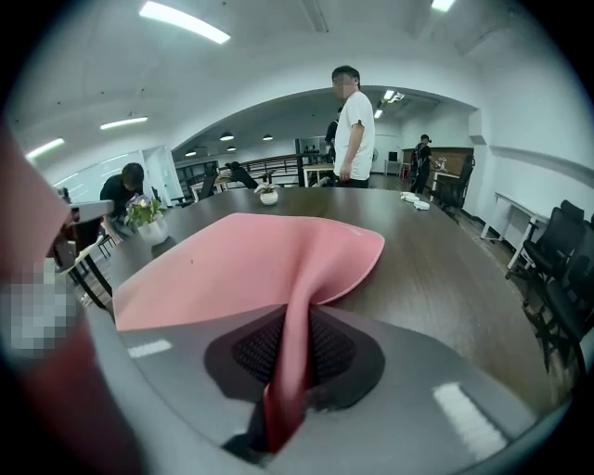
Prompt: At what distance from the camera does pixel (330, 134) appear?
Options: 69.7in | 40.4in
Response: 69.7in

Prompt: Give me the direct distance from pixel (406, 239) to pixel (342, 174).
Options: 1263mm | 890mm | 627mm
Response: 890mm

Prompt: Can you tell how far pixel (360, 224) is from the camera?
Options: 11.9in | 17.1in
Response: 11.9in

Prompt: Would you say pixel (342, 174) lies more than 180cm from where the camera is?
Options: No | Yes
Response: No

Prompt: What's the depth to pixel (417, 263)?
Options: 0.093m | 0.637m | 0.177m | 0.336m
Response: 0.177m

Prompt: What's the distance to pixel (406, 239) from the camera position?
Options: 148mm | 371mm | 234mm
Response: 234mm

